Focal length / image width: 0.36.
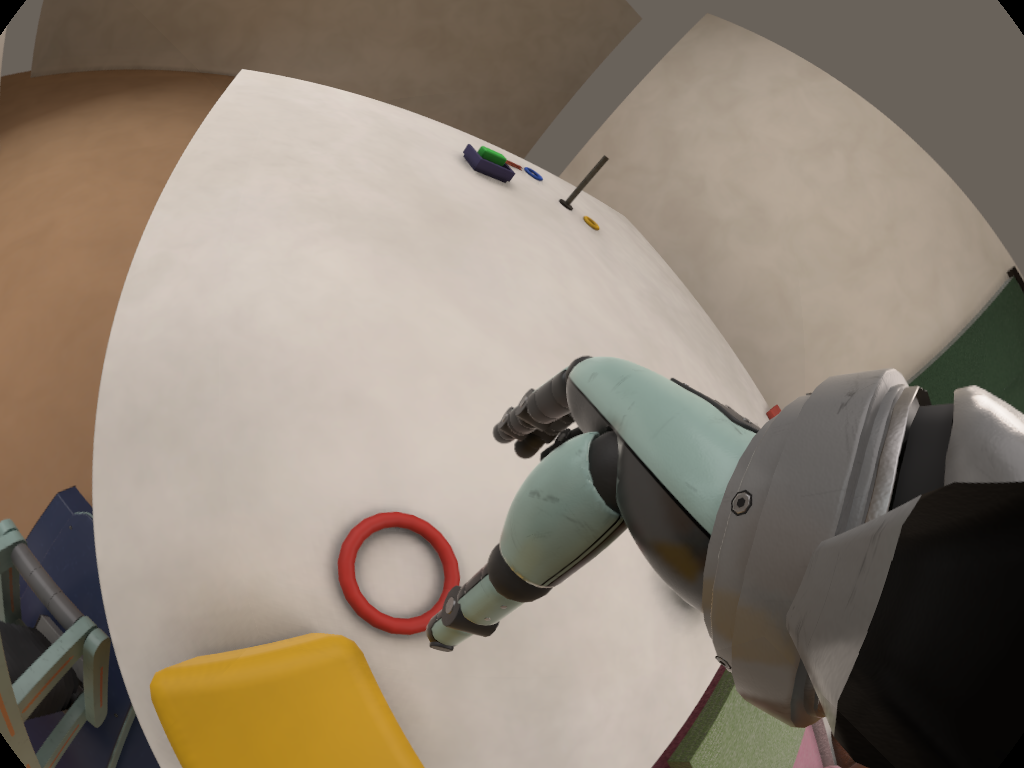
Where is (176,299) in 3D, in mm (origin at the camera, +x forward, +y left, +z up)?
(231, 298, 75)

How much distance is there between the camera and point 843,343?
1488 millimetres

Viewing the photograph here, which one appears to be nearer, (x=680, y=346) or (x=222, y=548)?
(x=222, y=548)

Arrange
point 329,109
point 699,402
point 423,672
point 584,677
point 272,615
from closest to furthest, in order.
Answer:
point 699,402 < point 272,615 < point 423,672 < point 584,677 < point 329,109

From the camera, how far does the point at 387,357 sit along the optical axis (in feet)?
1.137

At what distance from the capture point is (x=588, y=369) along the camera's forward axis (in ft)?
0.396

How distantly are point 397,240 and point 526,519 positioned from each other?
47.2 centimetres

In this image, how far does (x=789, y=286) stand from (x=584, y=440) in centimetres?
234.3

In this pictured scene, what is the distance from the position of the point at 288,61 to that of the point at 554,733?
14.788ft

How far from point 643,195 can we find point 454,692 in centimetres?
286.0

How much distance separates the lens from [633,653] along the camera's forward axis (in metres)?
0.294

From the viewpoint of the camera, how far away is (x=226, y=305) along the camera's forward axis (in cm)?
26.3

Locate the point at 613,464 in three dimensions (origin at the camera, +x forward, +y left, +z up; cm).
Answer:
(8.4, -2.4, -1.9)

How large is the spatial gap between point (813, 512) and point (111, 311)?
154.3 centimetres

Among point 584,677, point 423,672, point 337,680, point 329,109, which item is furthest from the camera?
point 329,109

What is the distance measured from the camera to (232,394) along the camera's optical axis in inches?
9.08

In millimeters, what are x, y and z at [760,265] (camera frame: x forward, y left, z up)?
(1825, -1495, 713)

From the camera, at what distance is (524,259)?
66.5cm

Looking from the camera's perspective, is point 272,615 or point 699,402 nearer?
point 699,402

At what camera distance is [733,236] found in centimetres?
192.8

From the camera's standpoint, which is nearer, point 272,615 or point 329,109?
point 272,615

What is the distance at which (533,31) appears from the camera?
2.881m

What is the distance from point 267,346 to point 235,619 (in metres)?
0.217
